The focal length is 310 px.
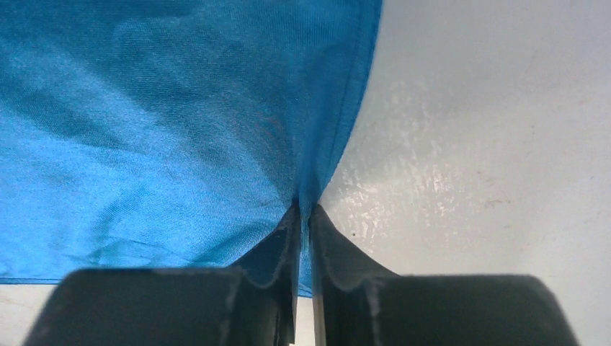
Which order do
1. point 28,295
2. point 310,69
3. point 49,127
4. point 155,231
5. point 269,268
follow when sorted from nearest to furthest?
point 269,268
point 310,69
point 49,127
point 155,231
point 28,295

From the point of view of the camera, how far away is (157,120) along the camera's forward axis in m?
0.12

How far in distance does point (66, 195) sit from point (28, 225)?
4.4 cm

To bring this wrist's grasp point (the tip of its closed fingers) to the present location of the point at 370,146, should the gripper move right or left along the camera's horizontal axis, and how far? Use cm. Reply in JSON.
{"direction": "right", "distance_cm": 2.6}

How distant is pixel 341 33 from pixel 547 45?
6.3cm

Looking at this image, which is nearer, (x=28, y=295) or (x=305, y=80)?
(x=305, y=80)

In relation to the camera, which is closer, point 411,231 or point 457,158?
point 457,158

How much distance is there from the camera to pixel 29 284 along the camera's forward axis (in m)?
0.22

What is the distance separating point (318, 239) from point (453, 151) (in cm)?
6.7

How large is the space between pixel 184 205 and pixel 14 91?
3.03 inches

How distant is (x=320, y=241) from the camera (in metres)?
0.10

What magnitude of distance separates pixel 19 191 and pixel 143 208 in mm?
60

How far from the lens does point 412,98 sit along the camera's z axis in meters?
0.11

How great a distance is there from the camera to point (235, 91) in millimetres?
109

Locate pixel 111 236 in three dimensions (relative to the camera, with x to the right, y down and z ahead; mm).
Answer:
(-111, 35, 173)

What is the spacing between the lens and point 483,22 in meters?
0.09

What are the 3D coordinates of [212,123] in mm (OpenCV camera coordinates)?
(-37, -19, 119)

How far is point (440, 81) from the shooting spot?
0.10 meters

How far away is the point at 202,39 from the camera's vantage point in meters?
0.10

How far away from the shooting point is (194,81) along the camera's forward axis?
10.7cm

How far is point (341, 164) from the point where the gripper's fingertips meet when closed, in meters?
0.03

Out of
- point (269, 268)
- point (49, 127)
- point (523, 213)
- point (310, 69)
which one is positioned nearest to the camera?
point (269, 268)

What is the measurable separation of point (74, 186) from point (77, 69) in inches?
2.64

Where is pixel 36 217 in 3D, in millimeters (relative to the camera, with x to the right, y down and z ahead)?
(-147, 24, 166)

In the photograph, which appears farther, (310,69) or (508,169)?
(508,169)

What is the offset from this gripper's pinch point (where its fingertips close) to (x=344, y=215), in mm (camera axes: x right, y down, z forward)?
(20, 4, 3)

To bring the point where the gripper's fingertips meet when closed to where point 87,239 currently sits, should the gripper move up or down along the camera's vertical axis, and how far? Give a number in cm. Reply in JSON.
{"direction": "down", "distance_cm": 2.1}
